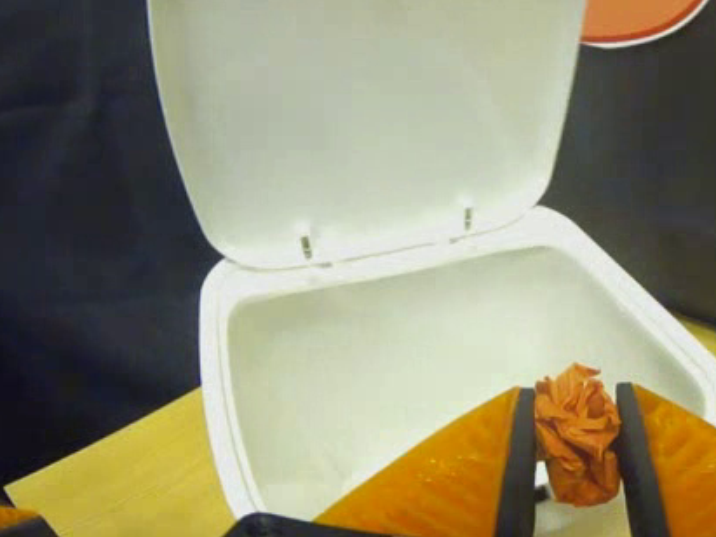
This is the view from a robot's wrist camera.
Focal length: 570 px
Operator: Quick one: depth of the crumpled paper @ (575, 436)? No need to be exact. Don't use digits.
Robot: Twelve centimetres
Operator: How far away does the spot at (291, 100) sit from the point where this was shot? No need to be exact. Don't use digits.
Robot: Twenty-four centimetres
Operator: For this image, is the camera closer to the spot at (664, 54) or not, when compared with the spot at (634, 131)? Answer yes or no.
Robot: Yes
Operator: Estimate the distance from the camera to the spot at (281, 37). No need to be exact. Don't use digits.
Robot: Twenty-two centimetres
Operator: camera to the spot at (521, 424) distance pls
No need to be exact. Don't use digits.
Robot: Thirteen centimetres
